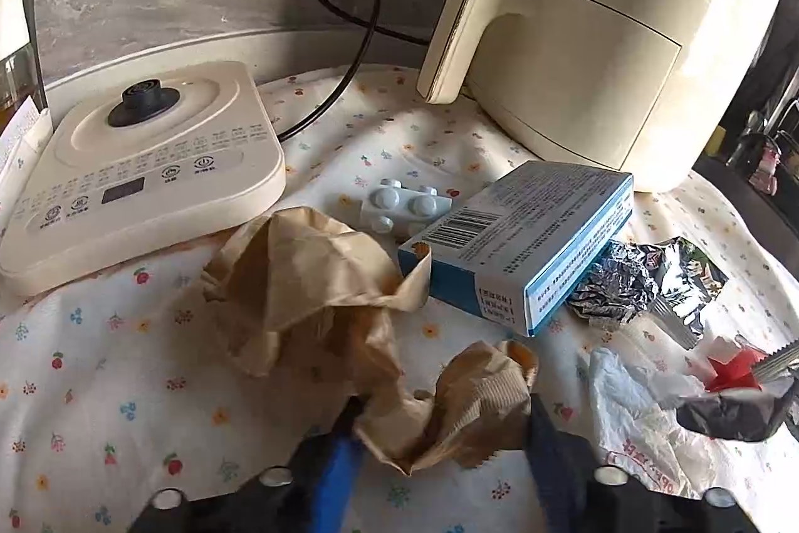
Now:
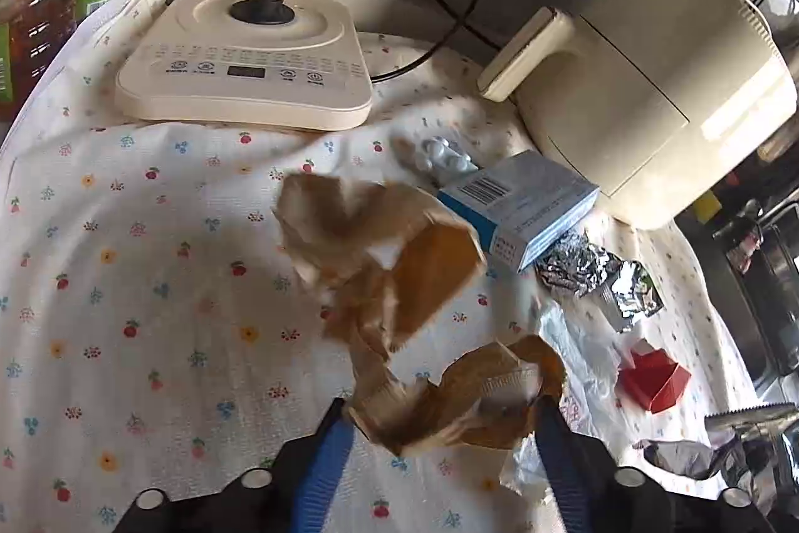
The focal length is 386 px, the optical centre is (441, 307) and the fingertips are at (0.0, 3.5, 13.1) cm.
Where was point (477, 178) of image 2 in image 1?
[452, 216]
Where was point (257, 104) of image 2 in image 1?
[144, 227]
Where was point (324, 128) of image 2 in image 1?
[233, 224]
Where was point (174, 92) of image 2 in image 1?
[51, 251]
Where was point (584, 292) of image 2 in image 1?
[633, 314]
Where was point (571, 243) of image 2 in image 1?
[610, 260]
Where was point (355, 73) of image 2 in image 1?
[256, 135]
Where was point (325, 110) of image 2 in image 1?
[225, 200]
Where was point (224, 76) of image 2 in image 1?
[99, 207]
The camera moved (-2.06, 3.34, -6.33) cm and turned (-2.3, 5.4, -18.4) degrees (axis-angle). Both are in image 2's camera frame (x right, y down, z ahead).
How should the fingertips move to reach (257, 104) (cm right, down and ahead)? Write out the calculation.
In image 1: (144, 227)
Lens distortion: too large to triangulate
Depth ≈ 17.4 cm
Right of the camera ≈ -10.1 cm
Down from the camera ≈ -11.2 cm
From the fingertips = (right, down, depth) - fingertips = (-10.1, -11.2, 17.4) - (0.0, 3.5, 13.1) = (-10.1, -14.7, 4.3) cm
Between the fingers? no
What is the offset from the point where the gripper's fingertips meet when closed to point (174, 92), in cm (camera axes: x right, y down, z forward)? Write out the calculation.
In image 1: (51, 251)
Lens distortion: too large to triangulate
Depth ≈ 14.7 cm
Right of the camera ≈ -14.4 cm
Down from the camera ≈ -11.6 cm
From the fingertips = (right, down, depth) - fingertips = (-14.4, -11.6, 14.7) - (0.0, 3.5, 13.1) = (-14.4, -15.1, 1.6) cm
Between the fingers? no
